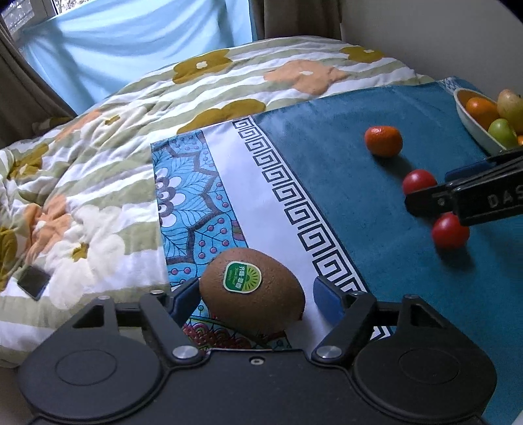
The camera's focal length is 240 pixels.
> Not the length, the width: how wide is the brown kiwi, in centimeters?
6.0 centimetres
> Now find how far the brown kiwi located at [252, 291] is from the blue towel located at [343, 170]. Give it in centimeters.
15.1 centimetres
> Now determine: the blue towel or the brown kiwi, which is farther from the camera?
The blue towel
